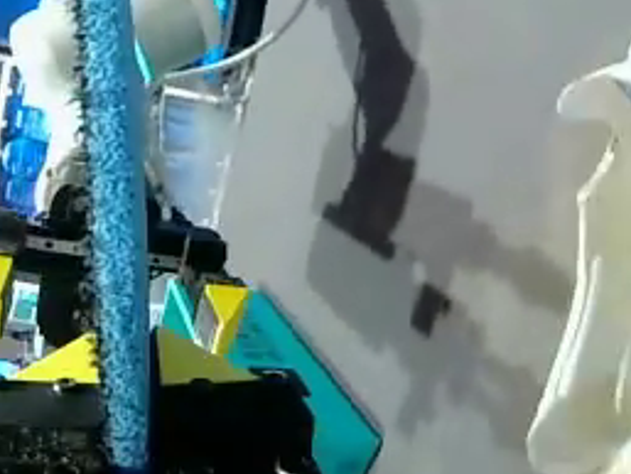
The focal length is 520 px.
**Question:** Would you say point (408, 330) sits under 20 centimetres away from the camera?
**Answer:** no

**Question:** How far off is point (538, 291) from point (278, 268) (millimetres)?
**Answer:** 440 millimetres

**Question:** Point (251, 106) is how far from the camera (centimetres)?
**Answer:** 92.0 centimetres

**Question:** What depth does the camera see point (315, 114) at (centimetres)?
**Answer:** 69.0 centimetres

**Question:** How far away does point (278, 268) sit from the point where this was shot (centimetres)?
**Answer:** 73.2 centimetres

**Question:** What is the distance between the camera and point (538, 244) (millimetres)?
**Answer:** 353 millimetres

